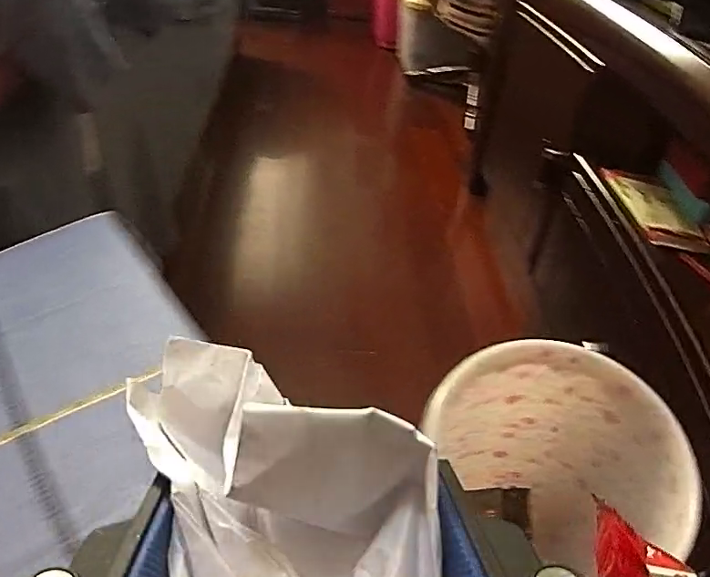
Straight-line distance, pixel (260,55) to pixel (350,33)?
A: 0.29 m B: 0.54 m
B
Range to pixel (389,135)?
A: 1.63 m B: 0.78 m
A
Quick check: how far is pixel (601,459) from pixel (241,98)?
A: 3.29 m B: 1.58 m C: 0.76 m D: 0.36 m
B
